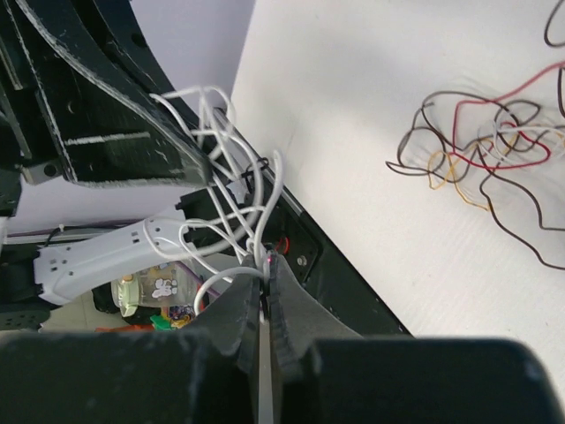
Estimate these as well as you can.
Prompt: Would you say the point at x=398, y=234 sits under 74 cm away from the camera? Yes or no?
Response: Yes.

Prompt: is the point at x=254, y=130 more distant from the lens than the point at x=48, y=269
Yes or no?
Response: Yes.

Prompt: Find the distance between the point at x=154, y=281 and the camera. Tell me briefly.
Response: Roughly 82.7 cm.

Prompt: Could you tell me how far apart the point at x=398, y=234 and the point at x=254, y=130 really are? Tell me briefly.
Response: The distance is about 33.1 cm.

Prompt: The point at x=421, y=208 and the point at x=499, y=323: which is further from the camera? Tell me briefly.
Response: The point at x=421, y=208 is more distant.

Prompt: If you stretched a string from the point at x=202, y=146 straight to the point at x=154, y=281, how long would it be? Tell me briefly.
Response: 73.6 cm or so.

